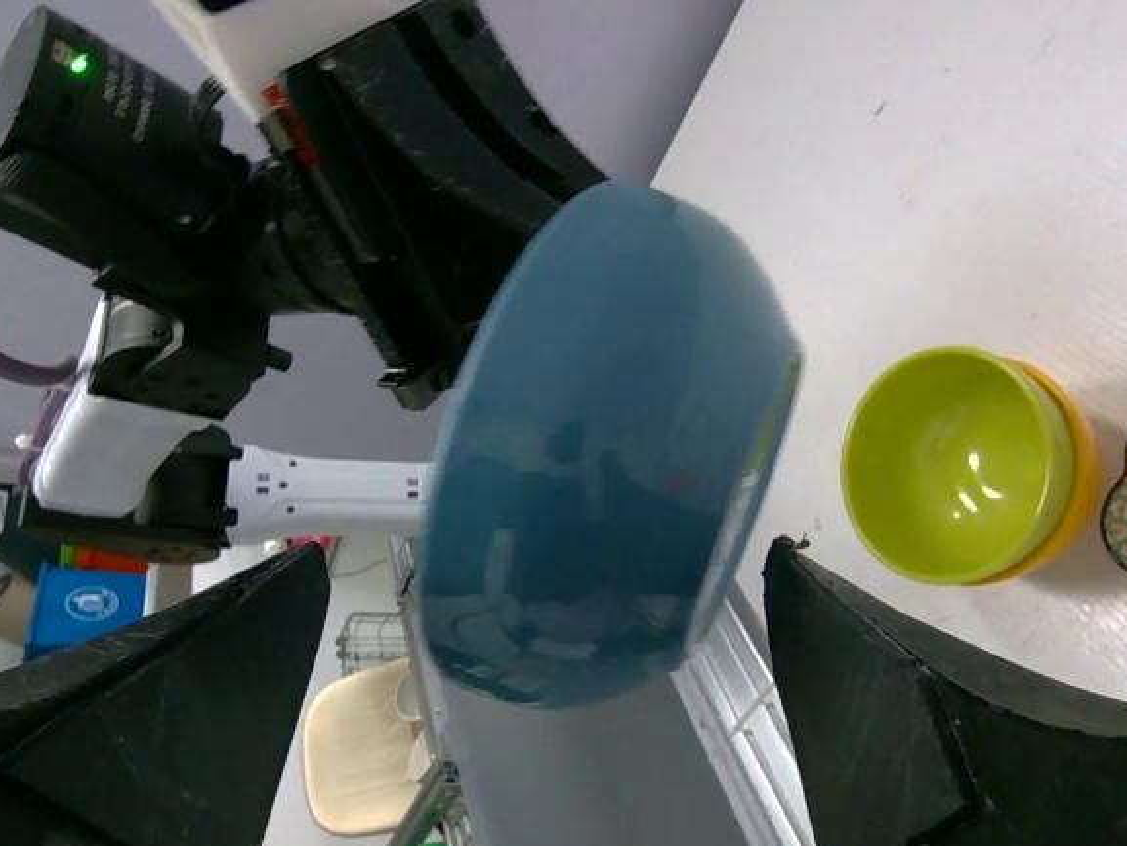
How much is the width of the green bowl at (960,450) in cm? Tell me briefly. About 11.2 cm.
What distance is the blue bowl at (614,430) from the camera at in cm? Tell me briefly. 11.9 cm, roughly.
